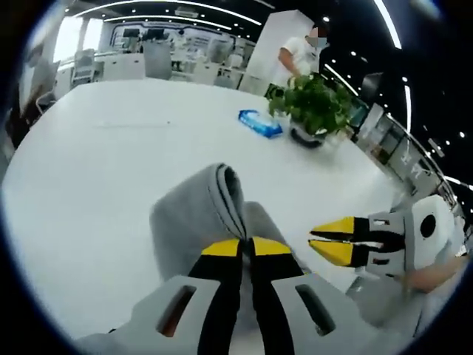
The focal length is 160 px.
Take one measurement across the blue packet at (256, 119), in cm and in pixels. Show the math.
Actual size ≈ 17.9 cm
Opposite edges: (242, 110), (279, 134)
Apparent size = √((279 − 242)² + (134 − 110)²) = 44 px
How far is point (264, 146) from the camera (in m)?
0.518
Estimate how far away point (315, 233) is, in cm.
14.5
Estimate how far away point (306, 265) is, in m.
0.239
